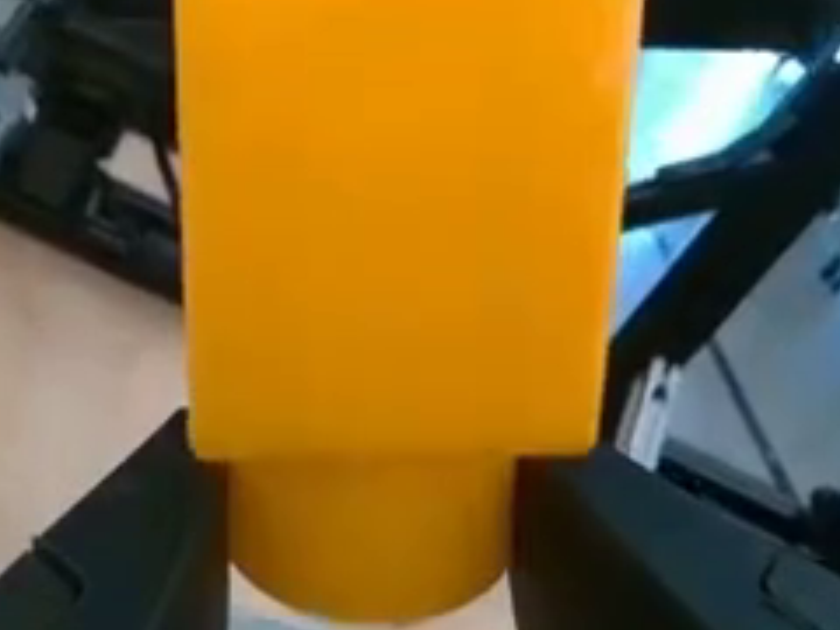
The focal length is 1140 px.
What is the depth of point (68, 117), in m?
0.636
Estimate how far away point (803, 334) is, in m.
3.918
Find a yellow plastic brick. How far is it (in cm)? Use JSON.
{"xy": [404, 57], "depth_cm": 7.8}
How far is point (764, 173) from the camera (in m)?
0.609
